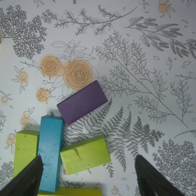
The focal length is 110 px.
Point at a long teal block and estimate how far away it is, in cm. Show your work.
Position in the image: (50, 152)
Edges: (37, 152), (60, 154)
Span in pixels = √((60 - 37)² + (154 - 152)²) = 23 px
True span ≈ 3.0 cm
Distance from the camera = focal length × true span / span in pixels = 110 × 3.0 / 23 = 14.3 cm
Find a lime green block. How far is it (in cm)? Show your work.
Position in the image: (84, 154)
Edges: (62, 162), (107, 147)
Span in pixels = √((107 - 62)² + (162 - 147)²) = 47 px
True span ≈ 6.1 cm
Distance from the camera = focal length × true span / span in pixels = 110 × 6.1 / 47 = 14.3 cm
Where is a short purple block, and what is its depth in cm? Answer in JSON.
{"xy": [82, 102], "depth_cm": 14.0}
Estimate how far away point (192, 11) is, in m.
0.143
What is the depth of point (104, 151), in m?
0.138
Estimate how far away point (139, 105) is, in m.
0.148
